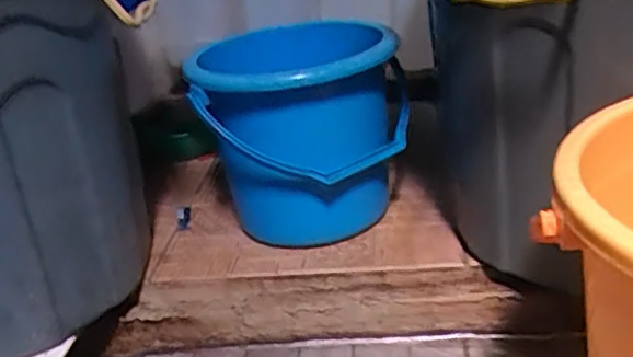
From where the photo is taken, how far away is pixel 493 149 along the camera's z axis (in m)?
0.896

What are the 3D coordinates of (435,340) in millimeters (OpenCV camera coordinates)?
(142, 193, 781)

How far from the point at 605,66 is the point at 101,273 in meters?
0.570

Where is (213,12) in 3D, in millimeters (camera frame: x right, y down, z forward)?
(-166, -267, 1053)

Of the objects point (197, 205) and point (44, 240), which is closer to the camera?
point (44, 240)

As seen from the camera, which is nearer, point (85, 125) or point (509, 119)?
point (85, 125)

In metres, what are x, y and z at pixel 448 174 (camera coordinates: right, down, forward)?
(0.212, -0.006, 1.053)

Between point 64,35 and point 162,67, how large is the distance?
0.452 metres

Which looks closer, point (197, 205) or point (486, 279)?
point (486, 279)

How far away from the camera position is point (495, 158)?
910 mm

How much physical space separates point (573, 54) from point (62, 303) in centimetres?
58.0

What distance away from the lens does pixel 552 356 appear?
72.7cm

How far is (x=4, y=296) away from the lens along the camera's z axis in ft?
2.243

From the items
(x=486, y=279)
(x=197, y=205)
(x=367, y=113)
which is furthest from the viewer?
(x=197, y=205)

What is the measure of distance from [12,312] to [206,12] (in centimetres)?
56.3

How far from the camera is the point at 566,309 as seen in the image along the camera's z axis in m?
0.730

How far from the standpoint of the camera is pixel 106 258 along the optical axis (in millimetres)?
755

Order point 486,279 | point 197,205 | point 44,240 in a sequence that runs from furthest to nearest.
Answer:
point 197,205, point 486,279, point 44,240

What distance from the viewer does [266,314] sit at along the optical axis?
813mm

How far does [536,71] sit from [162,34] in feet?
2.088

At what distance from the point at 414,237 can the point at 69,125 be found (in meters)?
0.436

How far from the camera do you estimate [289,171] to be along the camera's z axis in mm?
806

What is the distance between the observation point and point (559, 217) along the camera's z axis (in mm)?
421
